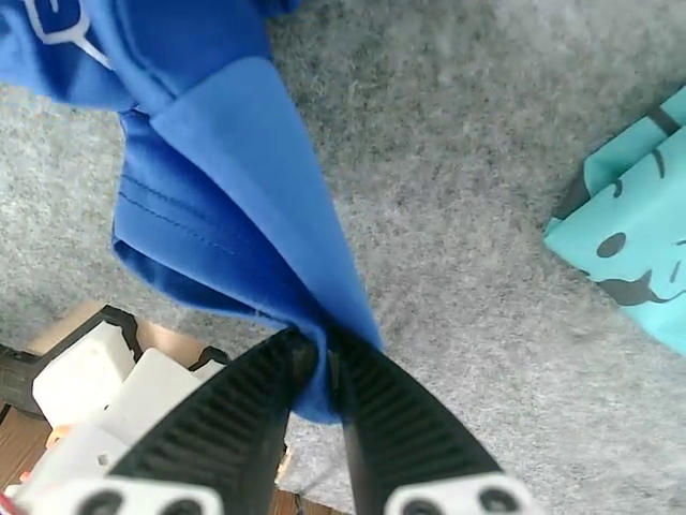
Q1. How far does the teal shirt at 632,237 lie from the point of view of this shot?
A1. 17.2 cm

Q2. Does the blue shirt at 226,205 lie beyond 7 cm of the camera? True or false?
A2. true

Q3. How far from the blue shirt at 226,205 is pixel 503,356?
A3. 15.2 cm

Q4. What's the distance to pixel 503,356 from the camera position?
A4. 23.0 cm

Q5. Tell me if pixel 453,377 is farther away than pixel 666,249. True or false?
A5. true

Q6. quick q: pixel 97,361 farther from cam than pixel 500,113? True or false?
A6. true

